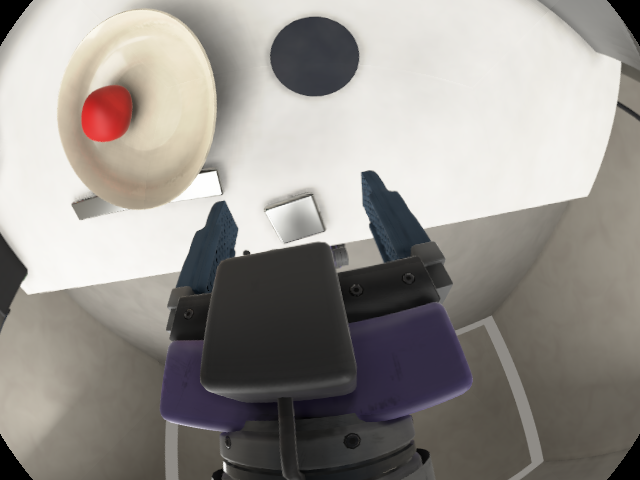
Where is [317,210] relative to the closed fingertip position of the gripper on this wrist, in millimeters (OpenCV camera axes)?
(15, -3, 77)

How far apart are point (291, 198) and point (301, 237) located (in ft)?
0.167

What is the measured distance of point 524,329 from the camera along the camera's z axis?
2.345 metres

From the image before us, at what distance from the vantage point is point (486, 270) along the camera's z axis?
2010 mm

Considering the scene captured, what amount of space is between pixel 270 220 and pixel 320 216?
0.174 ft

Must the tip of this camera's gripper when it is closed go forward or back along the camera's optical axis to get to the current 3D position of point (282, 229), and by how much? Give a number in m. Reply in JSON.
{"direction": "forward", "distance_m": 0.087}

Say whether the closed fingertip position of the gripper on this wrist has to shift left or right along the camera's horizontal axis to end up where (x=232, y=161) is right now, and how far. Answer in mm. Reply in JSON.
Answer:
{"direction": "left", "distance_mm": 64}

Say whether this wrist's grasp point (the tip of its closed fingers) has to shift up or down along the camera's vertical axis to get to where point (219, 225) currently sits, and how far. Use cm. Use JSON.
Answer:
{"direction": "down", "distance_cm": 1.8}

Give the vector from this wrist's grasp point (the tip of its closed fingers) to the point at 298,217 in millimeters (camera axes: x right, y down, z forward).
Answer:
(-5, 4, 79)

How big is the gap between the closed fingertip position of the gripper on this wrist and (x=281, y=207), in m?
0.072

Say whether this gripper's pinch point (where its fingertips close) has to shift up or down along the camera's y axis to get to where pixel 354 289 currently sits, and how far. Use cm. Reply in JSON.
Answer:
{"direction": "down", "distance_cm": 4.3}

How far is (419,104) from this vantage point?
0.170 m

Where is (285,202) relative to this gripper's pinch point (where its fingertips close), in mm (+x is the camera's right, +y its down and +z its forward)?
(-17, -10, 67)

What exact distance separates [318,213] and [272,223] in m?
0.050

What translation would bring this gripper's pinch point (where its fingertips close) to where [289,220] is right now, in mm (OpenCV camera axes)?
(-15, 7, 80)

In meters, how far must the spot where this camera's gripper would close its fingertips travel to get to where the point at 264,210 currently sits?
0.080

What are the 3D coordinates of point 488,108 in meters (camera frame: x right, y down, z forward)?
(0.185, -0.144, 0.168)

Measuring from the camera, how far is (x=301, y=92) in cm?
15.3

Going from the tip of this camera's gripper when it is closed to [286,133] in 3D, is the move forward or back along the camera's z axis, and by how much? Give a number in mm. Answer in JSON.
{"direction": "forward", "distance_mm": 26}

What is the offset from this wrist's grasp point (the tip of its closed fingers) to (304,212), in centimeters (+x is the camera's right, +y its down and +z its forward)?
(0.1, -0.1, 7.6)
